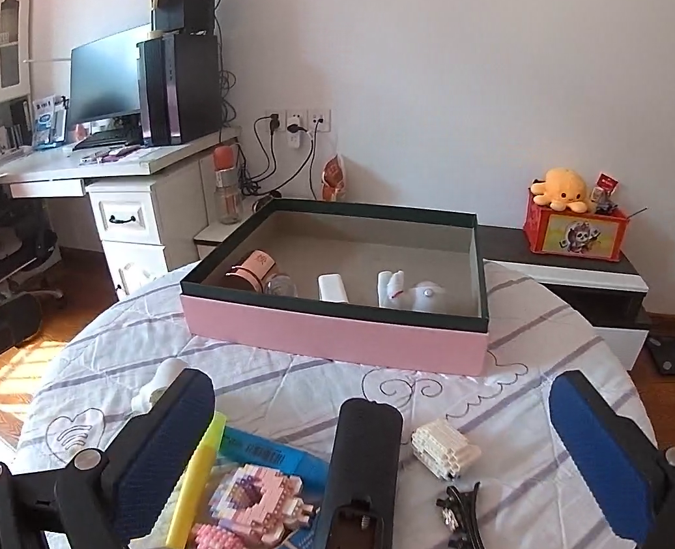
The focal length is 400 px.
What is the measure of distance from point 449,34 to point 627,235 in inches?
39.99

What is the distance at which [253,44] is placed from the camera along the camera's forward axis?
1.296 meters

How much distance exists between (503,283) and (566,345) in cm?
11.9

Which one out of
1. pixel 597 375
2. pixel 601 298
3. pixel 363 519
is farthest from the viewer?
pixel 601 298

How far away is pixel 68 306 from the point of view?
1.687 meters

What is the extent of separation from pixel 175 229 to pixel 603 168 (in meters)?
1.479

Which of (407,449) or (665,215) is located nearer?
(407,449)

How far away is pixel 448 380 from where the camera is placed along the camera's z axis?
321mm

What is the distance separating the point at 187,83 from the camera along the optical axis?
3.770ft

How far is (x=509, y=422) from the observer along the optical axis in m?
0.272

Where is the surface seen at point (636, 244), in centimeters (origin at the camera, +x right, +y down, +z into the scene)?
(117.1, -10.9, 126.4)

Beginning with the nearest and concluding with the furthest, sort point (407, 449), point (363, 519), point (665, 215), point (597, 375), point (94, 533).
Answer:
1. point (94, 533)
2. point (363, 519)
3. point (407, 449)
4. point (597, 375)
5. point (665, 215)

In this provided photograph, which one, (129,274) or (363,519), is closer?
(363,519)

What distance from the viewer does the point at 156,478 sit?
76 mm

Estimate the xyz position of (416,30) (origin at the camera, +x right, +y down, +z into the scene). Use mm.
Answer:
(245, -813, 1147)

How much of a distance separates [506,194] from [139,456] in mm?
1454

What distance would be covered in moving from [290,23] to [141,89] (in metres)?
0.568

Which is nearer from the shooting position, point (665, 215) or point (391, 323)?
point (391, 323)

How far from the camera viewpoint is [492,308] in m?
0.404

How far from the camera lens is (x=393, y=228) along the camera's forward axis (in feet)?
1.730

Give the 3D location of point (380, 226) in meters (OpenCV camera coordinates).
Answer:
(0.057, -0.064, 0.531)

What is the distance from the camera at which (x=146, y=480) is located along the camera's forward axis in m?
0.072

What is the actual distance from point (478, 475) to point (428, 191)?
4.175ft
